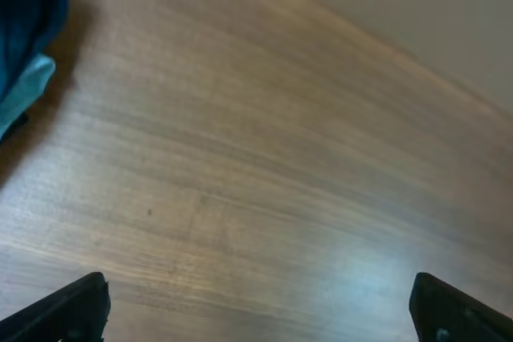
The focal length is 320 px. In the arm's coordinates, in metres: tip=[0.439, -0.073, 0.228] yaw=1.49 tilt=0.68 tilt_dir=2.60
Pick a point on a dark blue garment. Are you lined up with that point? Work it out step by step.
Dark blue garment: at (2, 29)
Going straight down, the gripper lands at: (178, 240)
Offset right in the picture ≈ -0.140 m
Offset up in the picture ≈ 0.156 m
Picture right, in the arm's axes = (cos(yaw), sin(yaw)) = (cos(1.49), sin(1.49)) = (0.081, 0.997)
Picture up, in the arm's axes = (-sin(yaw), cos(yaw)) = (-0.997, 0.081)
Move = offset right × picture right + offset up × picture up = -0.140 × (0.081, 0.997) + 0.156 × (-0.997, 0.081) = (-0.167, -0.127) m
Target = tip + move = (0.439, -0.073) + (-0.167, -0.127) = (0.272, -0.200) m
Length of the move = √((-0.167)² + (-0.127)²) = 0.210 m
Lined up (within 0.02 m)? 0.210 ≥ 0.02, so no
